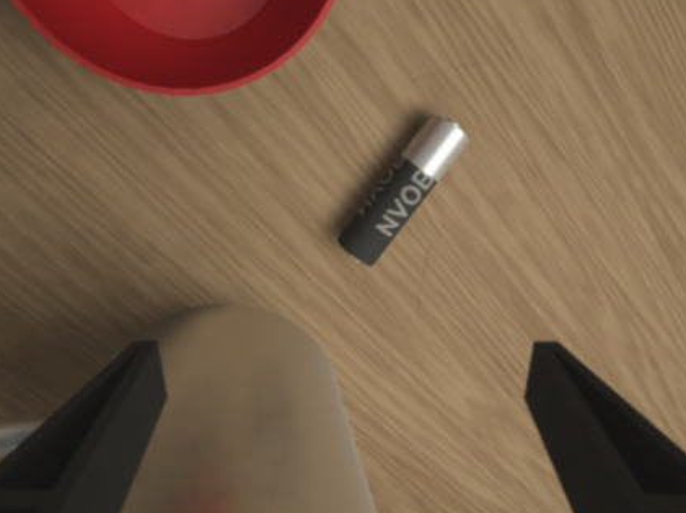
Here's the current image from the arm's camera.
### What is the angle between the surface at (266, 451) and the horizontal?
About 90°

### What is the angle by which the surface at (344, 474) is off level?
About 90°

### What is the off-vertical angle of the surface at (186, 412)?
About 0°

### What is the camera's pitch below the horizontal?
About 65°

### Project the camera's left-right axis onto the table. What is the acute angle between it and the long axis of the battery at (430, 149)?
About 53°

